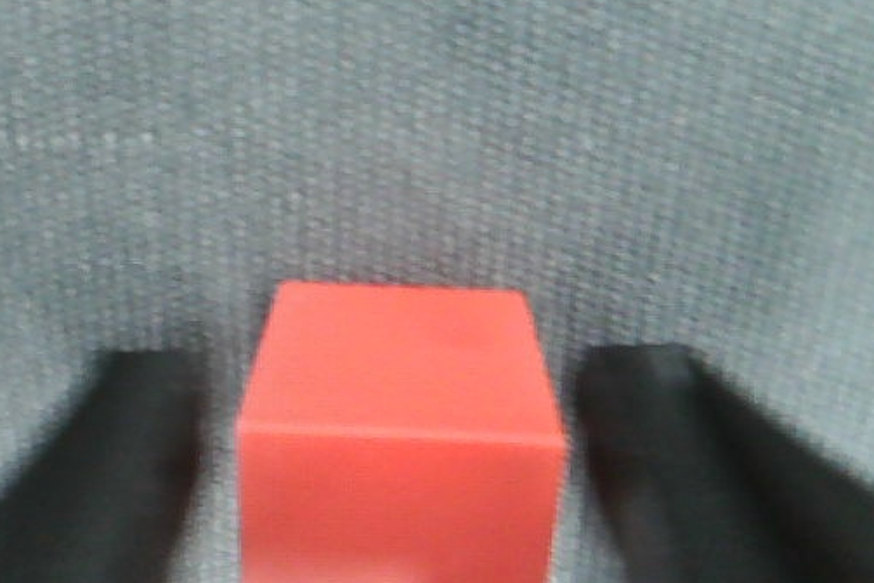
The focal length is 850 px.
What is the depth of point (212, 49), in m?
0.104
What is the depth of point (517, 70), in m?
0.103
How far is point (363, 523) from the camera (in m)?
0.089
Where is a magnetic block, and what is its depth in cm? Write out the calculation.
Location: (404, 448)
Edges: (238, 450), (566, 450)
Span in pixels = 566 − 238 = 328 px
Real span ≈ 3.3 cm
Depth = focal length × real span ÷ span in pixels = 850 × 3.3 ÷ 328 = 8.6 cm
